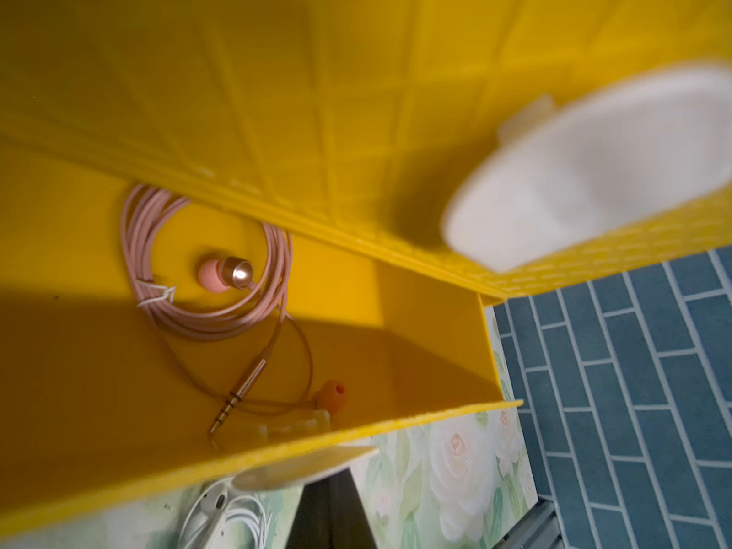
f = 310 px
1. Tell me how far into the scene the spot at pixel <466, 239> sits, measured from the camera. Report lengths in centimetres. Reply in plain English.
In camera coordinates, the spot at pixel <466, 239> has a depth of 5.7 centimetres.
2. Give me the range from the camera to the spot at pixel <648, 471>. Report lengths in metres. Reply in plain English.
The spot at pixel <648, 471> has a depth from the camera of 0.456 metres.
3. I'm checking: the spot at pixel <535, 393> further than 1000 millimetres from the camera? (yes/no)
no
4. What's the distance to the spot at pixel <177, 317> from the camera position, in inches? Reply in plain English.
Along the camera's viewing axis, the spot at pixel <177, 317> is 5.2 inches out.
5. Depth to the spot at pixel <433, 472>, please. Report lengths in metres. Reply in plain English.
Along the camera's viewing axis, the spot at pixel <433, 472> is 0.321 metres out.
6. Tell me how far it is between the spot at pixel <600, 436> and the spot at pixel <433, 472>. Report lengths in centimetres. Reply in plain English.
Between the spot at pixel <600, 436> and the spot at pixel <433, 472>, the distance is 32.7 centimetres.
